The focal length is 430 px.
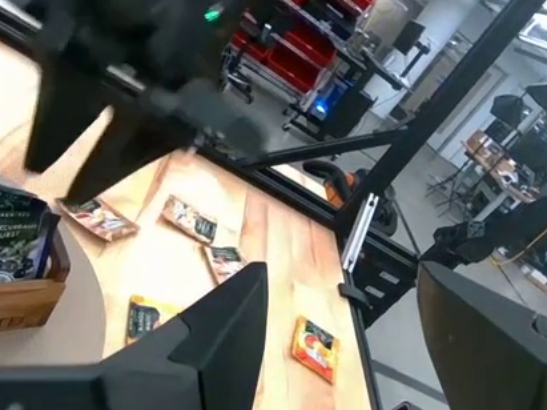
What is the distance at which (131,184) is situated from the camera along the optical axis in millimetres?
571

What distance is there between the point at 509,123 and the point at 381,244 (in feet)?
15.963

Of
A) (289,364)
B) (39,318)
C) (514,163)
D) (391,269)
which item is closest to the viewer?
(39,318)

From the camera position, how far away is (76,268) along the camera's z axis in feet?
1.374

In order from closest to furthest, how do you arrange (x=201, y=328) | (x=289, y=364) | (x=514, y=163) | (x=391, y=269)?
(x=201, y=328), (x=289, y=364), (x=391, y=269), (x=514, y=163)

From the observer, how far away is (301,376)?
0.476 m

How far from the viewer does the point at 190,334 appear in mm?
69

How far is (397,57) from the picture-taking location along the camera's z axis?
12.231 ft

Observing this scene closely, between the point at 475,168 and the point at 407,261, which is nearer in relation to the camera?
the point at 407,261

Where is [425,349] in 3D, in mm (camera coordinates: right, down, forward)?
(905, 861, 2491)

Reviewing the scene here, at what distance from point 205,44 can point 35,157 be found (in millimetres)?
122

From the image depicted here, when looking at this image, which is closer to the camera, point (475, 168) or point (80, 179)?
point (80, 179)

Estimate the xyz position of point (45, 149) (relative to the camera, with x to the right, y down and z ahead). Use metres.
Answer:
(-0.136, -0.033, 0.268)

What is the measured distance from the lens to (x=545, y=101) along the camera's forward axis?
4.531 meters

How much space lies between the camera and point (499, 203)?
495.5 centimetres

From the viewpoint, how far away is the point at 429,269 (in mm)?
97

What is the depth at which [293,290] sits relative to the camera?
1.964ft

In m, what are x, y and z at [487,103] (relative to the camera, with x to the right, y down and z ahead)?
(2.573, -1.222, 4.985)

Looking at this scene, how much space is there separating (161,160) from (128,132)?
43.4 centimetres

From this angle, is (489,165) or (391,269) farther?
(489,165)

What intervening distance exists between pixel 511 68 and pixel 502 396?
5760 mm

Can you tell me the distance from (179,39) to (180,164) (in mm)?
455

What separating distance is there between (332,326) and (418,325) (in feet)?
7.756
